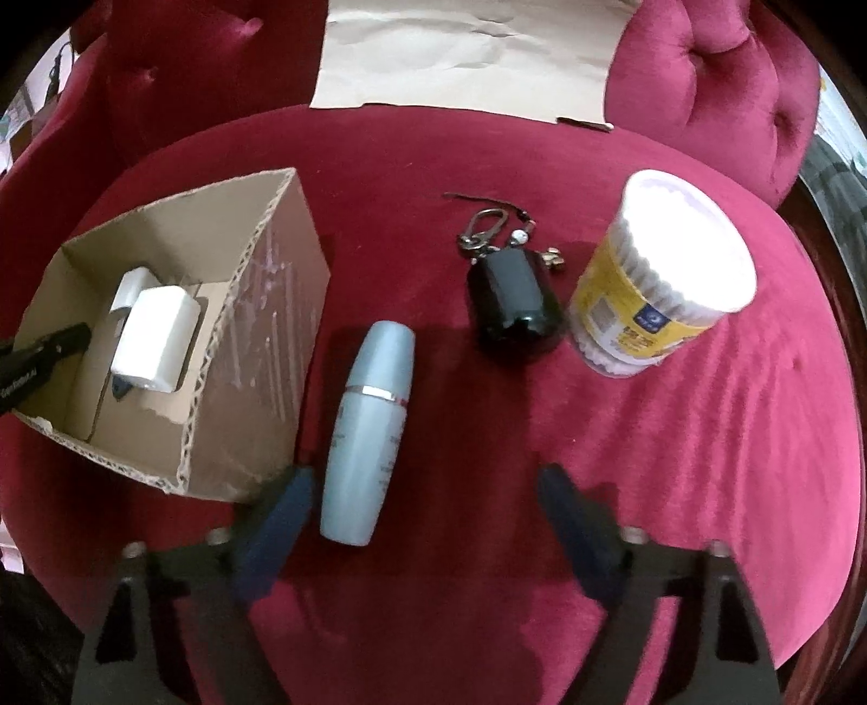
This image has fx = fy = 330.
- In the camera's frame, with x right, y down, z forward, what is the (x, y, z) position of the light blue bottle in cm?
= (-2.1, 2.1, 11.8)
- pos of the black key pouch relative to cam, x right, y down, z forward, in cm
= (3.5, -2.8, 12.6)
